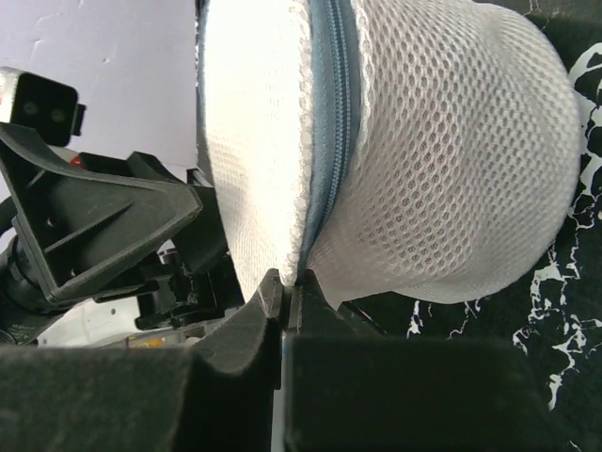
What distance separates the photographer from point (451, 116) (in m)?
0.127

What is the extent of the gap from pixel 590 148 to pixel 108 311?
446 millimetres

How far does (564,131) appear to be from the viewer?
0.145 metres

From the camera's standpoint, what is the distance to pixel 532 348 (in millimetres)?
216

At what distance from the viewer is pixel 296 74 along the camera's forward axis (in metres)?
0.103

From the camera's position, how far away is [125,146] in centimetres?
64.5

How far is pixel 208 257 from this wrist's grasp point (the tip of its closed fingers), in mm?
134

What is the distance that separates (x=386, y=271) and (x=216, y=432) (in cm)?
11.2

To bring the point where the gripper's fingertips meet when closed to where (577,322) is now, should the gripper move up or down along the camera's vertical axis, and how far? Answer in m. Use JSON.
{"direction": "down", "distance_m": 0.028}

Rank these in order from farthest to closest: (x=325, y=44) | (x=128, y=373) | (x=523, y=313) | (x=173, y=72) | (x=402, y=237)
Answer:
1. (x=173, y=72)
2. (x=523, y=313)
3. (x=402, y=237)
4. (x=325, y=44)
5. (x=128, y=373)

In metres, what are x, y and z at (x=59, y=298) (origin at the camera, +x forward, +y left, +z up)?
(0.196, 0.115, -0.035)

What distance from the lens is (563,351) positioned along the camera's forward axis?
202 mm

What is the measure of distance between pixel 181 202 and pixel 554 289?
189mm

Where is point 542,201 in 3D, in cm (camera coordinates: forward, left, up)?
(14.9, -9.0, 0.9)

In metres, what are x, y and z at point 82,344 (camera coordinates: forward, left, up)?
(0.450, 0.240, -0.130)

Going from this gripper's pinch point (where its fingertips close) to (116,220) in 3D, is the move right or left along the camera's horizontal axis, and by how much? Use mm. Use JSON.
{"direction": "left", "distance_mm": 86}

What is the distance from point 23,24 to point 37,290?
45.1 centimetres

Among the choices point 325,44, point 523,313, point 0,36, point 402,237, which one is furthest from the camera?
point 0,36

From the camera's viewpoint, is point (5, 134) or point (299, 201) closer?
point (299, 201)

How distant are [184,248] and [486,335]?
0.201 metres

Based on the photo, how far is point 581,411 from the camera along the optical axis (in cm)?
19.7

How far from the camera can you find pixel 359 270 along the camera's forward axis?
147mm

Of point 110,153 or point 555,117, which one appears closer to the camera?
point 555,117

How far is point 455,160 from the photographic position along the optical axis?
0.431 feet

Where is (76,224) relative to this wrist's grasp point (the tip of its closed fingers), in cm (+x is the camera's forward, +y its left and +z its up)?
(5.7, 10.8, 2.0)

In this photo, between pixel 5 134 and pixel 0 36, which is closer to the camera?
pixel 5 134

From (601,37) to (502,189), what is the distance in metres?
0.094
